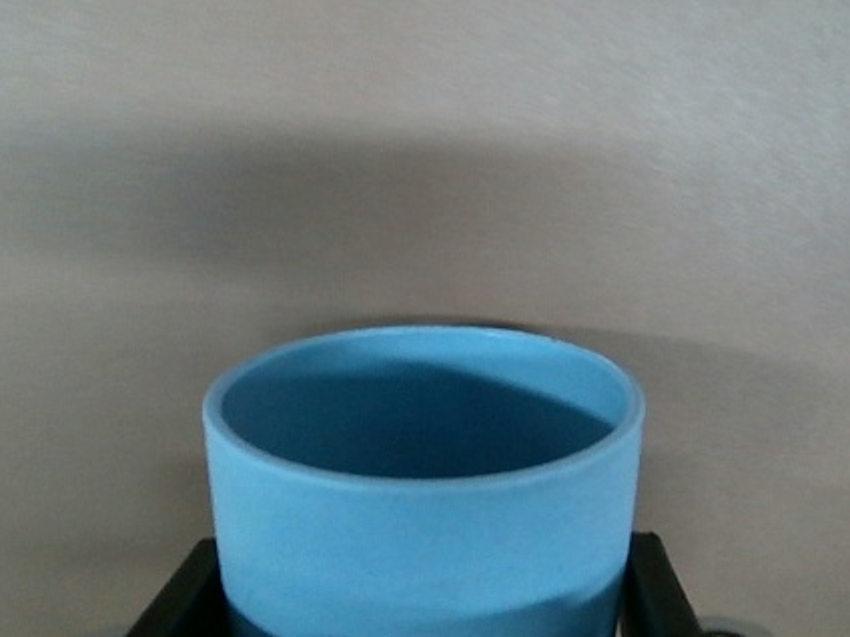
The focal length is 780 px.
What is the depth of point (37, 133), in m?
0.188
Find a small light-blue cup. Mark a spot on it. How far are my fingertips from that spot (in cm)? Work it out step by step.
Where the fingertips would meet: at (430, 565), depth ≈ 16.4 cm
Small light-blue cup: at (426, 485), depth ≈ 11.3 cm
Forward = object depth − fingertip depth = 11.3 − 16.4 = -5.1 cm
Right of the fingertips ≈ 0.3 cm
Down from the fingertips ≈ -3.0 cm
Total distance = √(forward² + right² + down²) = √((-5.1)² + 0.3² + (-3.0)²) = 5.9 cm
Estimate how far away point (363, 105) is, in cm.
18.1
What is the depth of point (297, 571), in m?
0.118
